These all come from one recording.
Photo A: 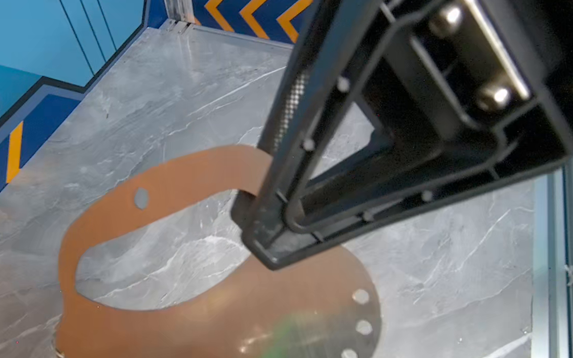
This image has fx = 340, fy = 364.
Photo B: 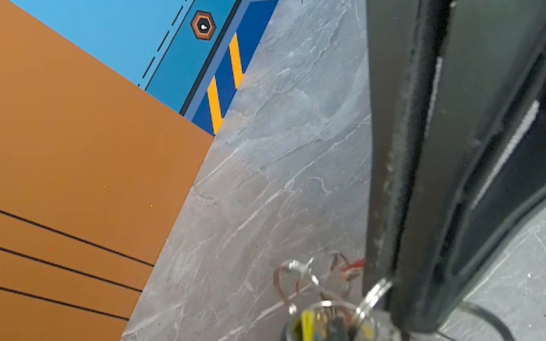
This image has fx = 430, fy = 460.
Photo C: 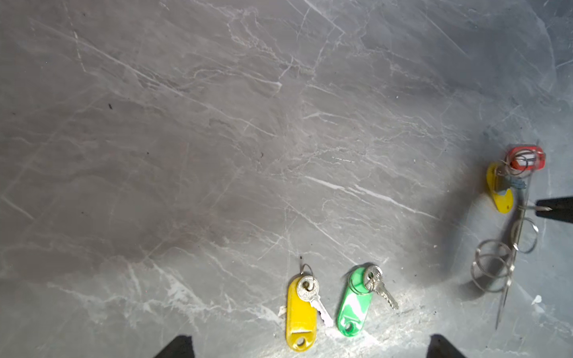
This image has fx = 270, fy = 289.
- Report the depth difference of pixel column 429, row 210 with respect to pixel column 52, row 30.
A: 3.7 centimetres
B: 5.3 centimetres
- A
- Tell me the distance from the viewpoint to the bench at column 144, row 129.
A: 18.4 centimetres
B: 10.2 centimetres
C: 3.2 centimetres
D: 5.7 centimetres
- A
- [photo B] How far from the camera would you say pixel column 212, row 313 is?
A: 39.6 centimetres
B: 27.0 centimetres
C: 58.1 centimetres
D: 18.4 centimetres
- C
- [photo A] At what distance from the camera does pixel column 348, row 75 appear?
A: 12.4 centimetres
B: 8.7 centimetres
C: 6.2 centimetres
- B
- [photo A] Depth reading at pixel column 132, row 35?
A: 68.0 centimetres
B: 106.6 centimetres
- A
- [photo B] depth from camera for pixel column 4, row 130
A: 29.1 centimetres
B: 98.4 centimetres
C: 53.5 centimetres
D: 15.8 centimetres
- C
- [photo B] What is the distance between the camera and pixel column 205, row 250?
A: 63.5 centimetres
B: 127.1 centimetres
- A
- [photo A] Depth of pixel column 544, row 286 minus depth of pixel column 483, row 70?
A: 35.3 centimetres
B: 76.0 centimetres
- A
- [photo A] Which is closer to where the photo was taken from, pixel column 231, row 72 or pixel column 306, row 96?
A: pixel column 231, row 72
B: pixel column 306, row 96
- B
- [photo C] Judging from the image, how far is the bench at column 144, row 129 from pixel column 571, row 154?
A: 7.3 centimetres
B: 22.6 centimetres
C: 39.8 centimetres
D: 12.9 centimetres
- C
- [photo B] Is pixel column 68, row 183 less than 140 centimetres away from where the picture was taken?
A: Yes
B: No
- A
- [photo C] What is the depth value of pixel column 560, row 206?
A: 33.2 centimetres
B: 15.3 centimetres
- B
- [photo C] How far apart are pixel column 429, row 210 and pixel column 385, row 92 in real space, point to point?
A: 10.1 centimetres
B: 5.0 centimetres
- A
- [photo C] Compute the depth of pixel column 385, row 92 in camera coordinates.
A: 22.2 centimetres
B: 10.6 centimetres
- A
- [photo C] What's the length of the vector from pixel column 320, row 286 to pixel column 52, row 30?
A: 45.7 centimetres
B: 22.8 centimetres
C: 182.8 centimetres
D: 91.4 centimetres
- B
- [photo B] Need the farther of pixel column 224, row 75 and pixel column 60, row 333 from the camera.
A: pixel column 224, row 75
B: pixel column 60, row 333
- A
